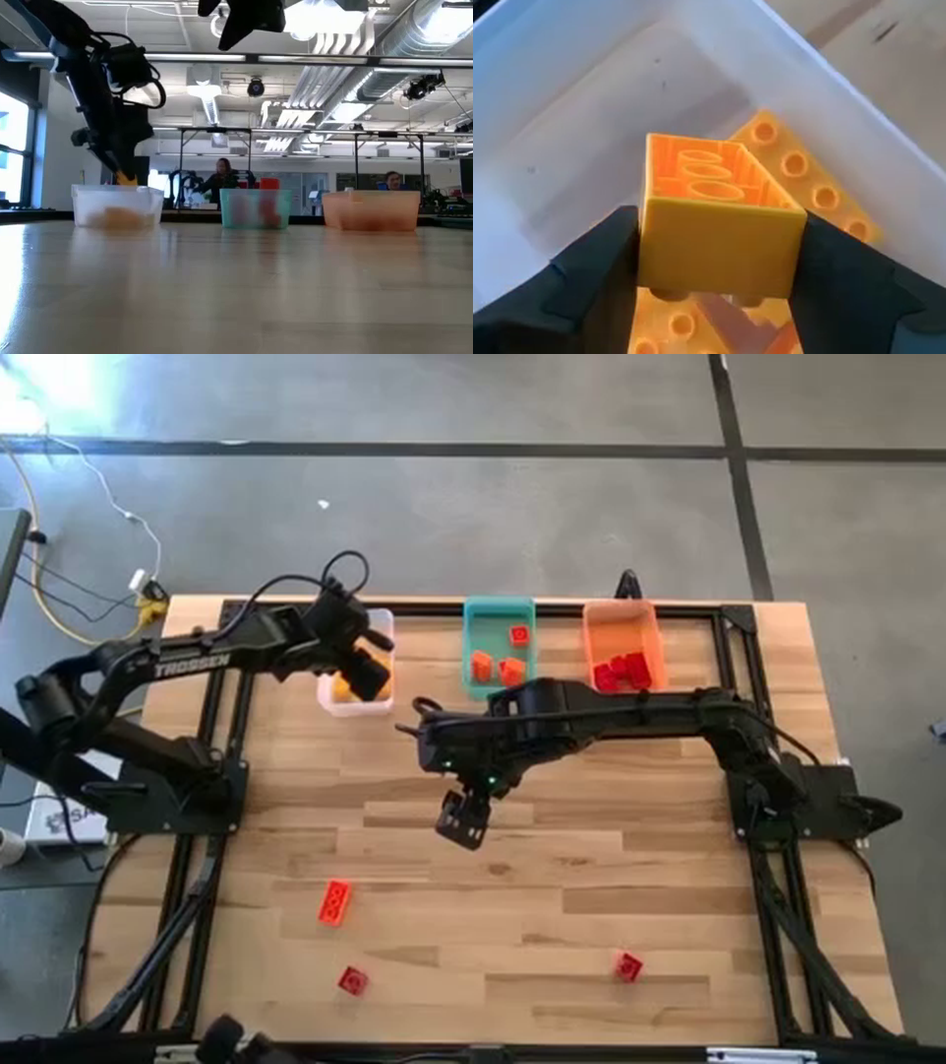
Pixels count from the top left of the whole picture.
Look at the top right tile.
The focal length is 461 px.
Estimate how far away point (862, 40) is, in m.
0.199
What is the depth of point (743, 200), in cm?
9.5
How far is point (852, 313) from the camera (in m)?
0.072
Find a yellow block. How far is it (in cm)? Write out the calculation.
Pixel: (721, 219)
Edges: (639, 214), (803, 229)
Size in pixels = sqrt((803 - 639)**2 + (229 - 214)**2) = 165 px
Real size ~ 3.3 cm
Distance from the camera = focal length * real size / size in pixels = 461 * 3.3 / 165 = 9.2 cm
